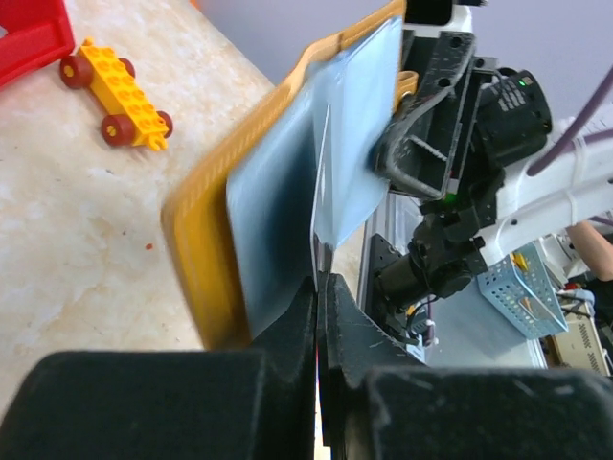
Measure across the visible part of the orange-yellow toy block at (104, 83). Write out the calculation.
Real span: about 10.5 cm
Endpoints: (79, 48), (151, 148)
Span in pixels = sqrt((151 - 79)^2 + (148 - 48)^2) = 123 px
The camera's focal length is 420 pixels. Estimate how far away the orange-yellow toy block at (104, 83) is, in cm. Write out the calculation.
Distance = focal length * real span / span in pixels = 420 * 10.5 / 123 = 35.9 cm
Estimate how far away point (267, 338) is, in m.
0.089
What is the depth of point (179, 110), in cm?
46.2
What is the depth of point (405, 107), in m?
0.216
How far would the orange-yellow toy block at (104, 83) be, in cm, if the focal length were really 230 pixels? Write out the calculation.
Distance = focal length * real span / span in pixels = 230 * 10.5 / 123 = 19.6 cm
